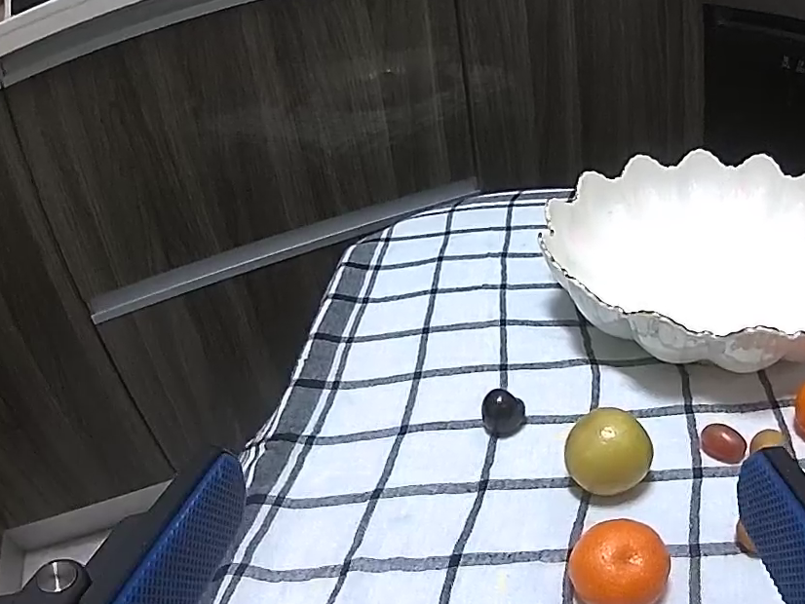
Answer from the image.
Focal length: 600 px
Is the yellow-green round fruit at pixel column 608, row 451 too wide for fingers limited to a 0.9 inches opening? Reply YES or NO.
YES
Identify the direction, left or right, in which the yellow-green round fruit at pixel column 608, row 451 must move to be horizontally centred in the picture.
left
